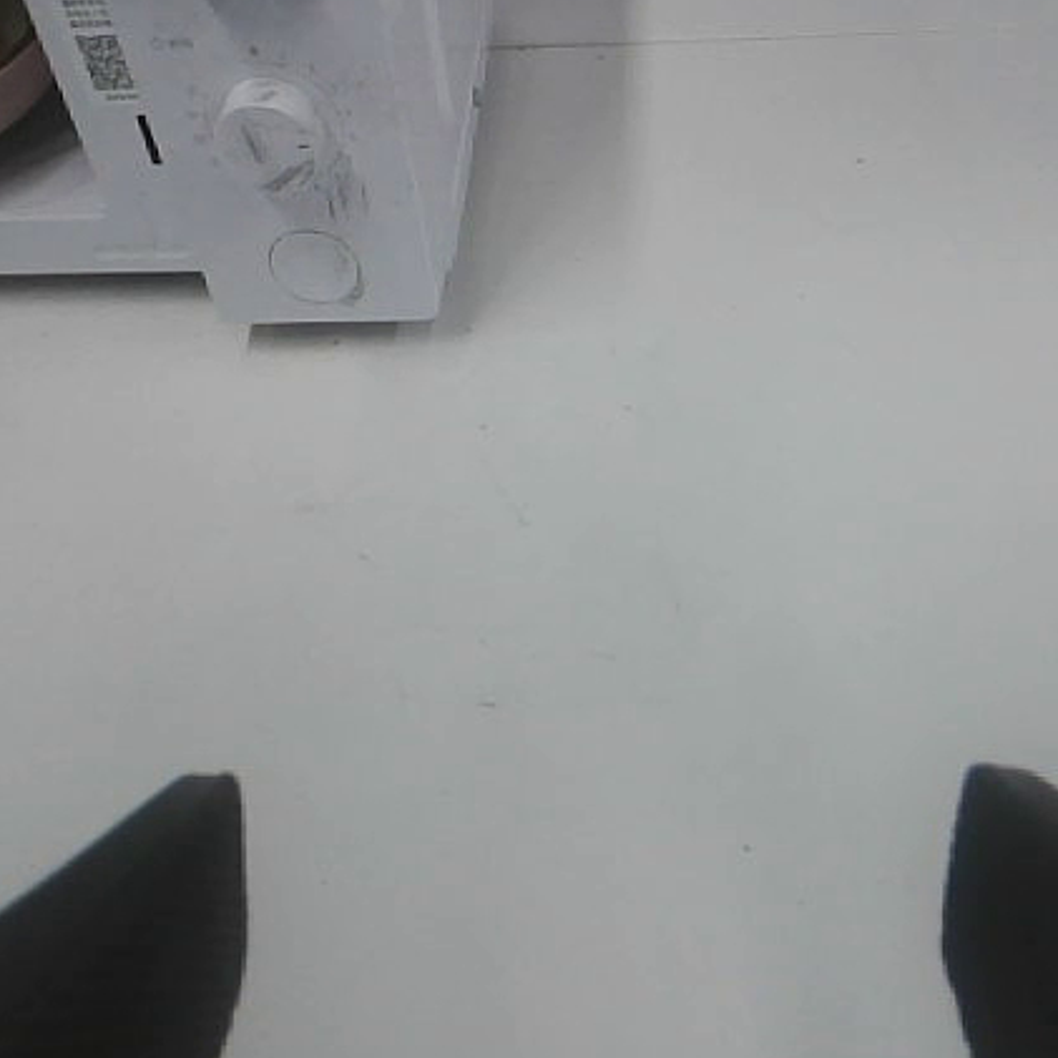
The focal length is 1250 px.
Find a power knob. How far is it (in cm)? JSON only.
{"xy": [270, 124], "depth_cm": 43.3}
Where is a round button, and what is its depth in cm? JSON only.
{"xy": [312, 267], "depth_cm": 49.9}
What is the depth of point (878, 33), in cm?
67.7
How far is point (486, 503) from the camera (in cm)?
47.4
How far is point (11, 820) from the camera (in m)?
0.398
